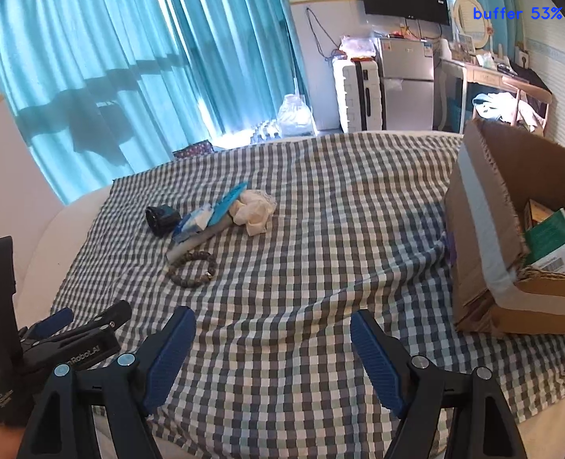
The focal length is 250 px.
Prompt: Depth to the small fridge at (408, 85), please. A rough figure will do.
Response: Roughly 1.31m.

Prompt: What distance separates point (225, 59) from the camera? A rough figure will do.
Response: It's about 1.68m away.

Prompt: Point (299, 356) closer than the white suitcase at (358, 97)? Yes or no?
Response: Yes.

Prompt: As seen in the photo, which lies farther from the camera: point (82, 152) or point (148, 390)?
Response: Point (82, 152) is further away.

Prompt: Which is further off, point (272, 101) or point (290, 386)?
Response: That's point (272, 101).

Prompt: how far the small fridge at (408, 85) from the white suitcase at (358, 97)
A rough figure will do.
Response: They're about 0.38m apart.

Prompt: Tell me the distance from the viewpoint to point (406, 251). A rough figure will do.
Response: Its depth is about 0.30m.

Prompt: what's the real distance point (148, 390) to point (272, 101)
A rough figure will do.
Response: My estimate is 2.22m.

